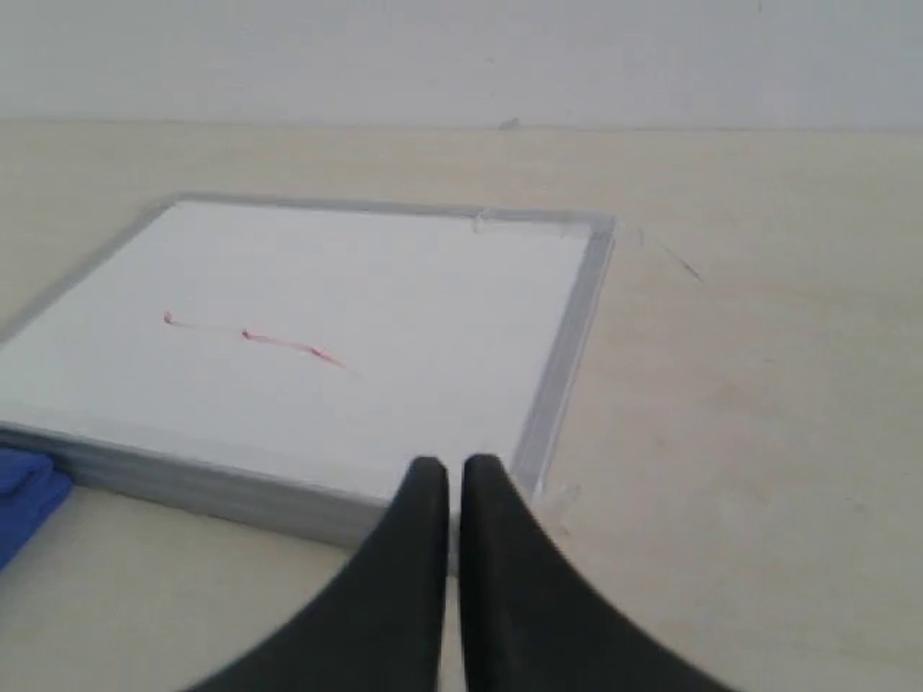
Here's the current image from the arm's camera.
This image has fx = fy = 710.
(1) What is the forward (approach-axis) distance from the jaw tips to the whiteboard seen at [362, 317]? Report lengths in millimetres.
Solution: 343 mm.
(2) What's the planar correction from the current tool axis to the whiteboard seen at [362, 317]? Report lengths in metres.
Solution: Left 0.060 m, down 0.095 m.
